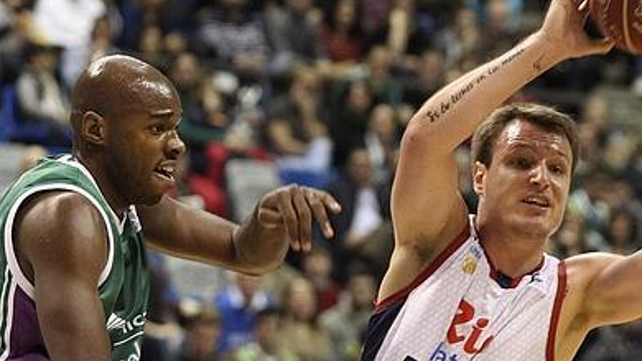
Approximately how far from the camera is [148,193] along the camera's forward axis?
5506mm

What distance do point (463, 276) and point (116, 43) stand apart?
995 cm

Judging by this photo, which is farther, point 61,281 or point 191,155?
point 191,155

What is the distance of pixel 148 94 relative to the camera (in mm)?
5428

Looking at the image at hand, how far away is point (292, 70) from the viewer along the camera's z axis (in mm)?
16156

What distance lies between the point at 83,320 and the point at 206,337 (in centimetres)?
762

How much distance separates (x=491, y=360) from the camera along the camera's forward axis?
6.10 metres

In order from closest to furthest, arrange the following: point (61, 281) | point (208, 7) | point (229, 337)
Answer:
point (61, 281) < point (229, 337) < point (208, 7)

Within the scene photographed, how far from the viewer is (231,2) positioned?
54.5 feet

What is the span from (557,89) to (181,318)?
595 centimetres

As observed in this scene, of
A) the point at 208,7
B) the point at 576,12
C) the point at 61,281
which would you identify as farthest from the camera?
the point at 208,7

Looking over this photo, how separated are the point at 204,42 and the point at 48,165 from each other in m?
10.9

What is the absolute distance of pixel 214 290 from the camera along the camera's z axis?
14.3 m

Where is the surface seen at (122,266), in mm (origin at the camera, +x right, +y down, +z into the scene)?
(-535, 231, 5460)

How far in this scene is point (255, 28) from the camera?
54.8 ft

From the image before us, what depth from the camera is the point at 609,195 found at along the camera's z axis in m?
15.6

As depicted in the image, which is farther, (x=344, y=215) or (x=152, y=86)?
(x=344, y=215)

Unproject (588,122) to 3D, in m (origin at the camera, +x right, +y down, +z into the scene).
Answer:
(2.22, -0.48, 16.79)

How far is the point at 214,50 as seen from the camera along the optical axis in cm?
1639

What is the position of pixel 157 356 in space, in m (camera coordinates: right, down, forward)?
(-1.02, 1.10, 12.60)

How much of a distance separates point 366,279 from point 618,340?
1.95 meters

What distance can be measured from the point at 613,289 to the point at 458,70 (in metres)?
10.6

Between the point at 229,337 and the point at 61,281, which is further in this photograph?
the point at 229,337
